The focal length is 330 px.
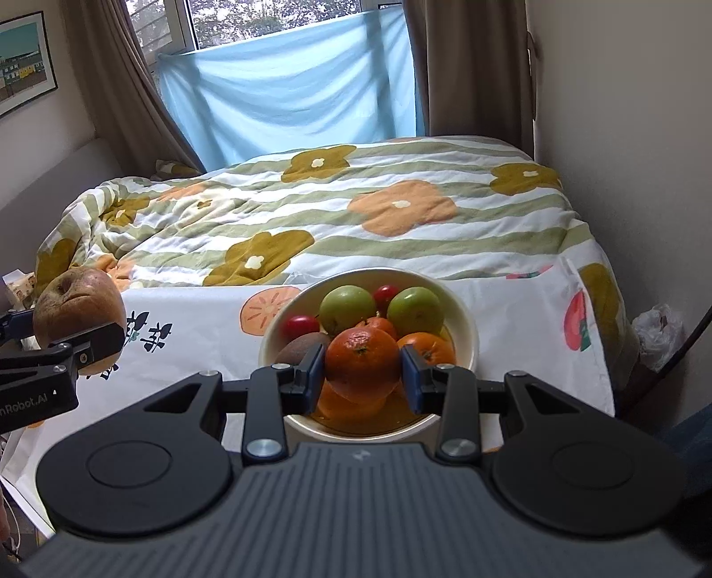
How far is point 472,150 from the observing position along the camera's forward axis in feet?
3.64

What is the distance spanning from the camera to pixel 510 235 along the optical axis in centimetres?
70.9

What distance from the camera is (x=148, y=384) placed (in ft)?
1.07

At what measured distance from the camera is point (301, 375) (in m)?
0.11

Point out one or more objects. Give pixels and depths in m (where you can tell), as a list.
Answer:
- kiwi (298,349)
- flowered striped quilt (311,213): 0.929 m
- bowl (465,318): 0.297 m
- wall (623,133): 0.616 m
- small orange tangerine (362,363): 0.127 m

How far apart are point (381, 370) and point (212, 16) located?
184.3 cm

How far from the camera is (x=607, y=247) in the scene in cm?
81.1

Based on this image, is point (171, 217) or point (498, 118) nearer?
point (171, 217)

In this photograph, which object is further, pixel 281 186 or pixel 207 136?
pixel 207 136

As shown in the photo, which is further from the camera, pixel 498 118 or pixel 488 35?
pixel 498 118

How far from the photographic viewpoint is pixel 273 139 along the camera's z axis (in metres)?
1.58

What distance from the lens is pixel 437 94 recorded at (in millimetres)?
1242

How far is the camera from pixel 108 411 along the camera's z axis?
298 millimetres

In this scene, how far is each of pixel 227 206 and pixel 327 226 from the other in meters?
0.45

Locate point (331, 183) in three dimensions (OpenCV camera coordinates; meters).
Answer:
(-0.092, -0.298, 1.073)

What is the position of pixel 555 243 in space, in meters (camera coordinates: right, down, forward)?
(0.439, -0.066, 0.652)

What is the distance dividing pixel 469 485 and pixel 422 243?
73.3 centimetres

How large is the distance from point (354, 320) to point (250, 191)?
1003mm
